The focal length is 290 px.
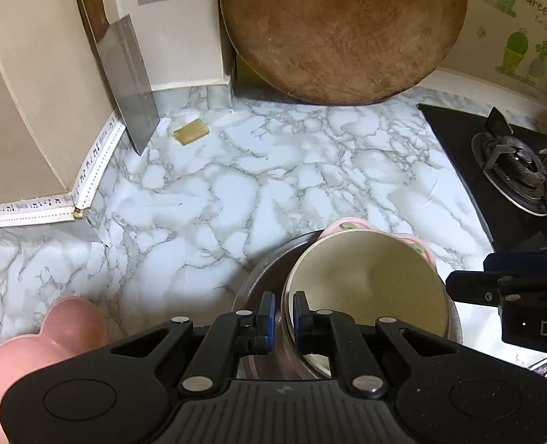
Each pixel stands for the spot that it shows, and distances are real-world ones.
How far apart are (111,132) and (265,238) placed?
252mm

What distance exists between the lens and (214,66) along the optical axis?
394mm

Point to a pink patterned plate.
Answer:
(344, 226)

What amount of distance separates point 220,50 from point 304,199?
257 millimetres

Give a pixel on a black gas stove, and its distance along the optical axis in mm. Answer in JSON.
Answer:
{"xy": [519, 169], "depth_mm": 346}

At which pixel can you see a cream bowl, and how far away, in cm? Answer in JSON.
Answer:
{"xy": [368, 281], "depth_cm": 19.7}

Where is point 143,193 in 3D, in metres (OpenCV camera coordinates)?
(-0.169, -0.037, 0.351)

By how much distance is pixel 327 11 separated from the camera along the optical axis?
0.320 meters

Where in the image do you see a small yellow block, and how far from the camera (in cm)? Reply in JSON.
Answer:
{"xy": [190, 131], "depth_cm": 40.4}

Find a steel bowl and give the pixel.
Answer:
(255,285)

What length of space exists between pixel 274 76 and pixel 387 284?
13.95 inches

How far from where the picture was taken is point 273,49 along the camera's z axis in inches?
14.46

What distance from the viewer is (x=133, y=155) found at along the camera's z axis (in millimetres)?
386

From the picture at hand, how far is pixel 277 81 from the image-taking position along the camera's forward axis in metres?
0.417

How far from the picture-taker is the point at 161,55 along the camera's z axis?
36.5cm

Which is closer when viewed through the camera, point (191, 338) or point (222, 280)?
point (191, 338)

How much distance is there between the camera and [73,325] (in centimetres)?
19.5

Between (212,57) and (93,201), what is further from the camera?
(212,57)

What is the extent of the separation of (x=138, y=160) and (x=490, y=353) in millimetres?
521

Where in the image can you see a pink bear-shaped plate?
(35, 347)

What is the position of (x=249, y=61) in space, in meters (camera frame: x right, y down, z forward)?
(-0.037, -0.236, 0.380)

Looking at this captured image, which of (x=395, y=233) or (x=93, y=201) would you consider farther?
(x=395, y=233)

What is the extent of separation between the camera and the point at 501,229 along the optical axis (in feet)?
1.043
